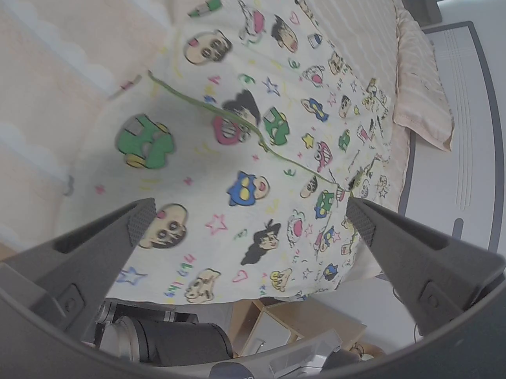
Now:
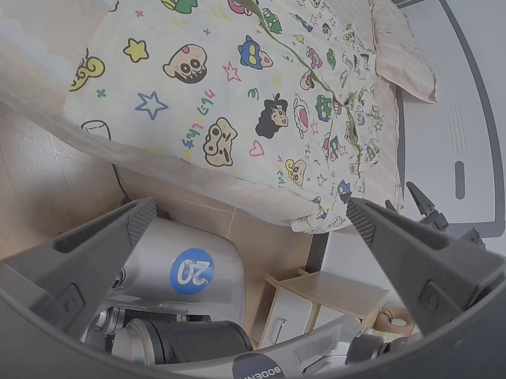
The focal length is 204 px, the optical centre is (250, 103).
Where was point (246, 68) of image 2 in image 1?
[236, 208]
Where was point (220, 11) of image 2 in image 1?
[205, 149]
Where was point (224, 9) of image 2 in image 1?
[211, 145]
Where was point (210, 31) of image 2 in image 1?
[192, 178]
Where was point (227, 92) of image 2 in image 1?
[210, 246]
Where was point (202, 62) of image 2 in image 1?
[182, 222]
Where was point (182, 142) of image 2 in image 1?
[164, 294]
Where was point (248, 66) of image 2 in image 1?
[238, 206]
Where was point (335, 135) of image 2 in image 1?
[331, 226]
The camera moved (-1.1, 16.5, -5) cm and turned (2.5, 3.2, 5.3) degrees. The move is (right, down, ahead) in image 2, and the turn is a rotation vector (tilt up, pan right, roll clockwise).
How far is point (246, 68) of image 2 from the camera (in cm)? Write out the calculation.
Same point in image 1: (236, 208)
Lens distortion: too large to triangulate
Depth: about 24.3 cm
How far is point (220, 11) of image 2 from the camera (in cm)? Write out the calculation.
Same point in image 1: (205, 149)
Lens distortion: too large to triangulate
Depth: about 22.9 cm
